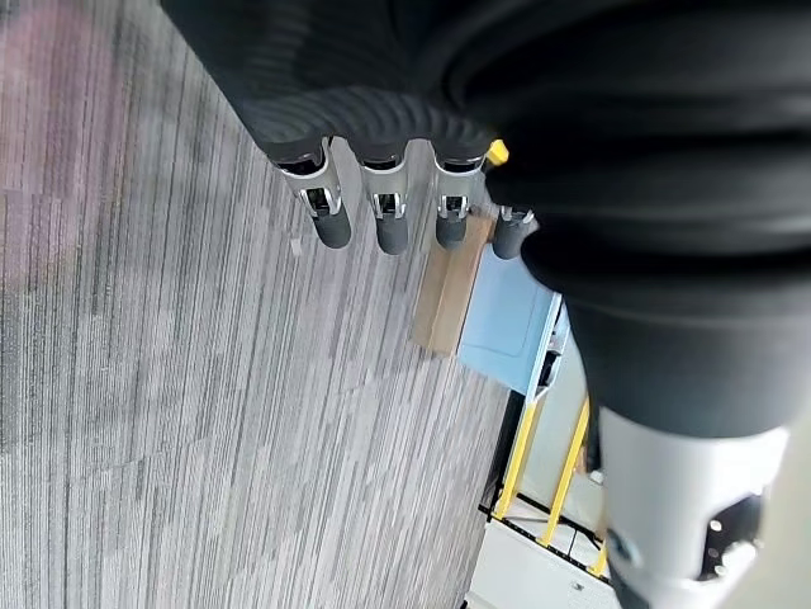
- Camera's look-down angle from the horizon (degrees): 33°
